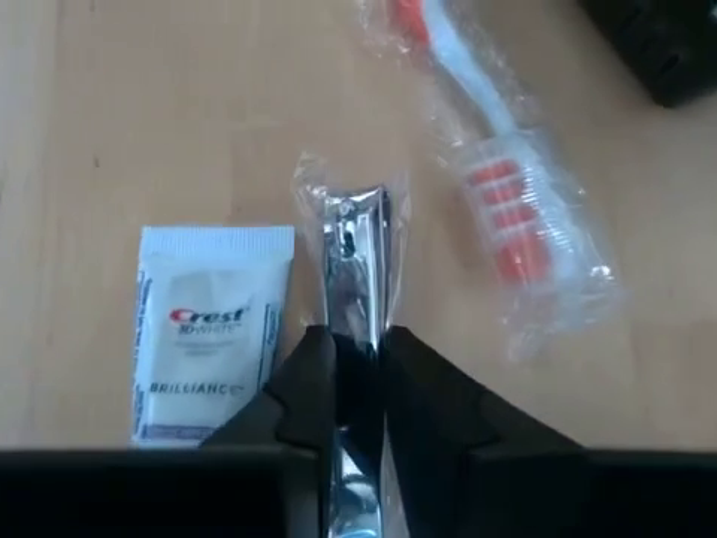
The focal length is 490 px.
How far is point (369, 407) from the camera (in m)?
0.10
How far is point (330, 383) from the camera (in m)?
0.08
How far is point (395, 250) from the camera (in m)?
0.11
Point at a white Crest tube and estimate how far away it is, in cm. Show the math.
Pixel: (208, 332)
Edges: (135, 332), (278, 339)
Size in the image = √((278 − 135)² + (339 − 332)²) = 143 px
Physical size ≈ 3.1 cm
Distance = focal length × physical size / size in the image = 490 × 3.1 / 143 = 10.6 cm
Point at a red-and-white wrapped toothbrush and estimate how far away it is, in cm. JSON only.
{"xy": [496, 171], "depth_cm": 11.5}
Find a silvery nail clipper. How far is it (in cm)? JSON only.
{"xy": [357, 245], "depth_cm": 11.0}
